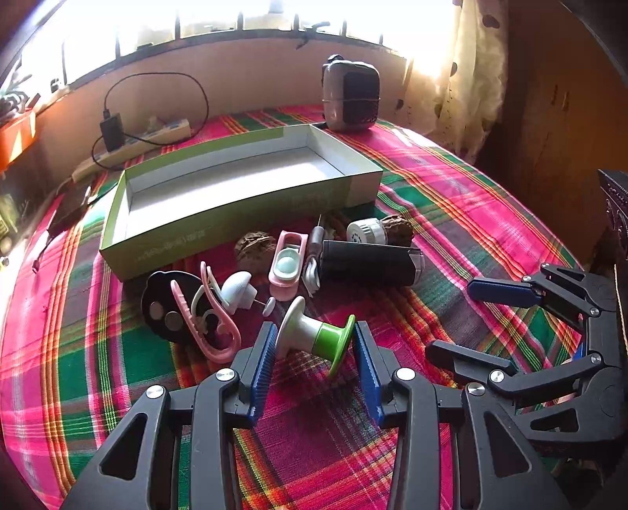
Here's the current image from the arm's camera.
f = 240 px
<question>Judge whether the spot at pixel 344,439 lies more than 20 centimetres away from the camera.</question>
<answer>No.</answer>
<question>The spot at pixel 203,240 — depth? A rough figure will do. Use a full sentence.</question>
<answer>In camera coordinates, the spot at pixel 203,240 has a depth of 16 centimetres.</answer>
<question>Compute the norm of the vector from the spot at pixel 349,449 to the spot at pixel 203,240. A rough figure will do. Use a full sentence.</question>
<answer>From the spot at pixel 349,449 to the spot at pixel 203,240 it is 16 centimetres.</answer>
<question>What distance separates the spot at pixel 227,91 from the camera? A rough figure will do. Use a full sentence.</question>
<answer>The range from the camera to the spot at pixel 227,91 is 42 centimetres.</answer>
<question>Which of these two is further from the camera: the spot at pixel 349,449, the spot at pixel 428,178? Use a full sentence.</question>
<answer>Of the two, the spot at pixel 349,449 and the spot at pixel 428,178, the farther is the spot at pixel 428,178.</answer>
<question>Distance of the spot at pixel 205,163 from the lens? A rough figure will do. Use a full sentence.</question>
<answer>The camera depth at the spot at pixel 205,163 is 25 centimetres.</answer>
